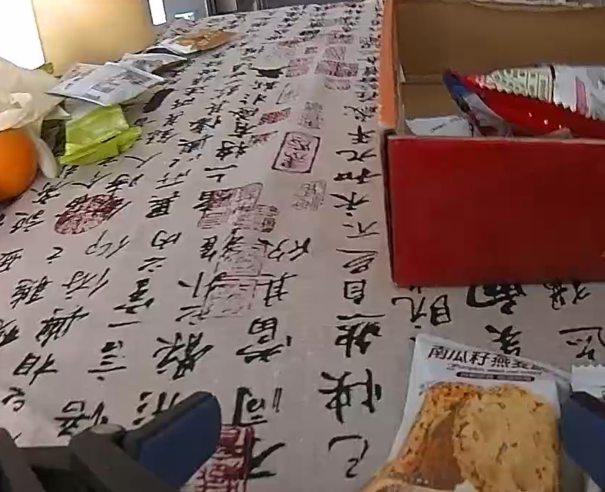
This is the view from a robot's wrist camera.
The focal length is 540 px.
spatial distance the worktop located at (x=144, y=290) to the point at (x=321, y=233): 8.8 centimetres
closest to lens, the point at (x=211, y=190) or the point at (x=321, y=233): the point at (x=321, y=233)
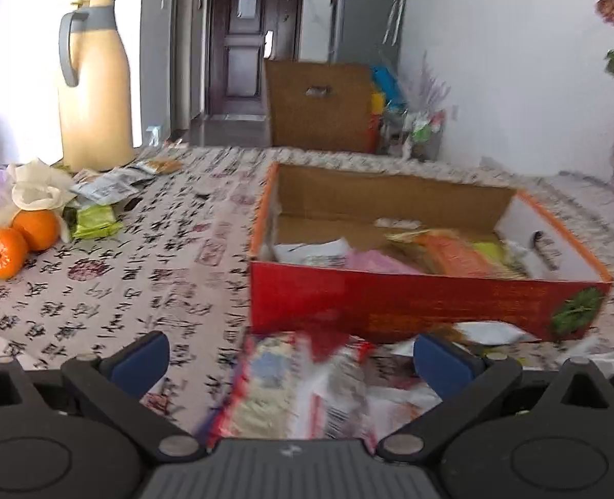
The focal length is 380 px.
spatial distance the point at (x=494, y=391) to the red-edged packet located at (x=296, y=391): 12.5 centimetres
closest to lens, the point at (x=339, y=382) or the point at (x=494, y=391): the point at (x=494, y=391)
